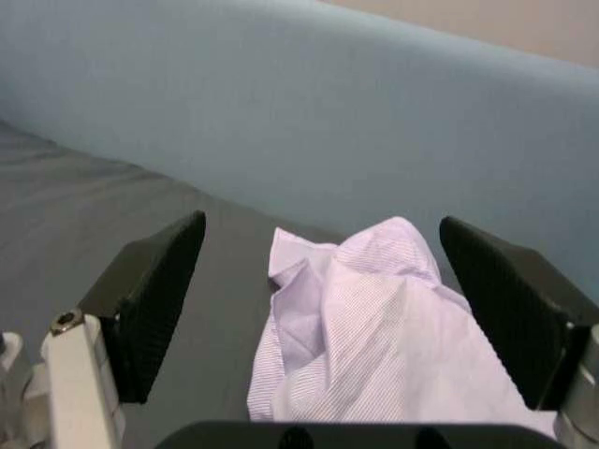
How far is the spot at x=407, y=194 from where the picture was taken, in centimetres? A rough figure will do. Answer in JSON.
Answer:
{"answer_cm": 67}
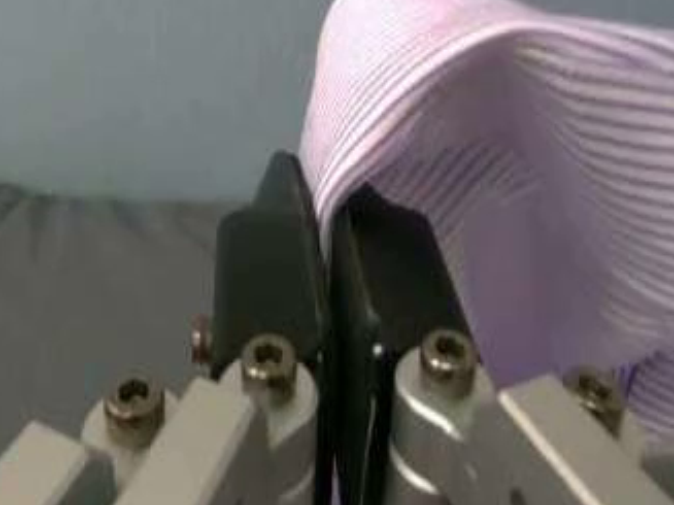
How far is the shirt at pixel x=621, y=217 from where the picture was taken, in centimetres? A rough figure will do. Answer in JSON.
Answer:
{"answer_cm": 13}
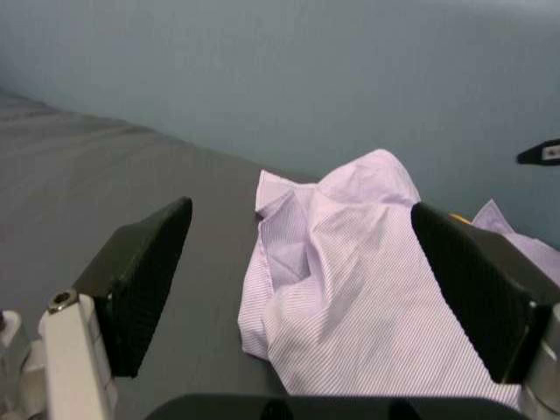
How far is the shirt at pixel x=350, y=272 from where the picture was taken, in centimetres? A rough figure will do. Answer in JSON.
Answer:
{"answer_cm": 29}
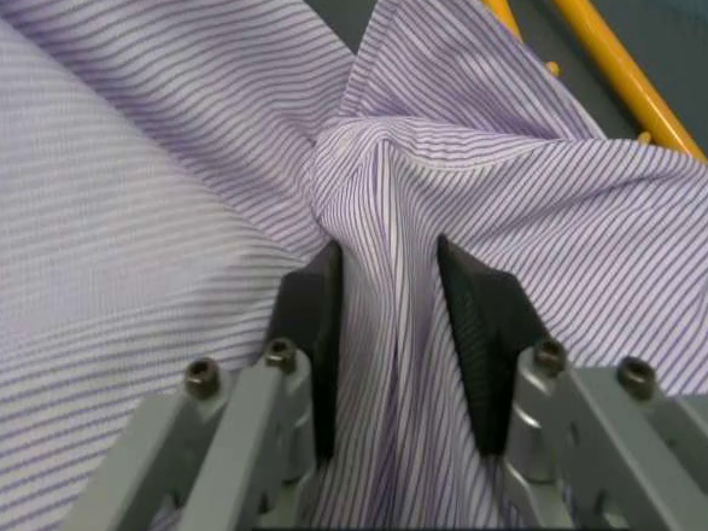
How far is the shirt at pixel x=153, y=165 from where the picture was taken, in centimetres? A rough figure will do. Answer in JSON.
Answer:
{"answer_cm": 14}
